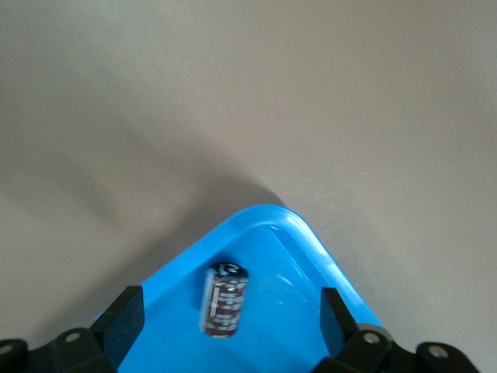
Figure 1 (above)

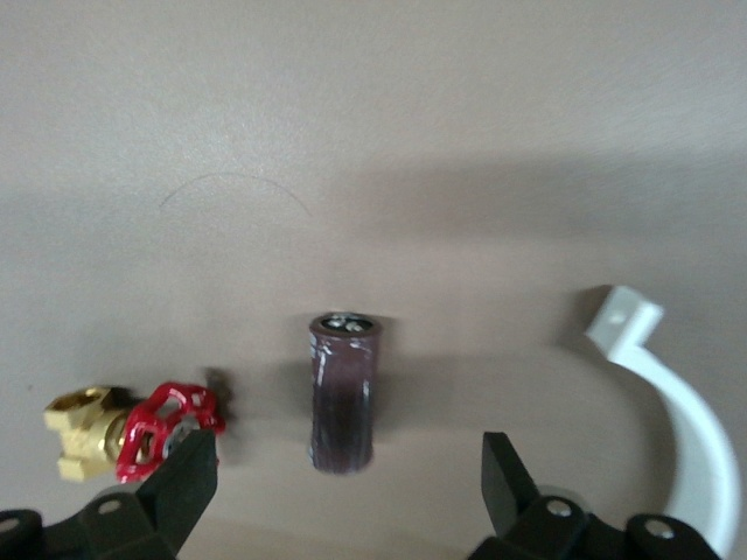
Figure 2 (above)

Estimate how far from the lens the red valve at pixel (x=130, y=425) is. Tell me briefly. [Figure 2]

Looks like 168 millimetres.

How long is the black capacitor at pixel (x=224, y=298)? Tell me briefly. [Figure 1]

51 millimetres, roughly.

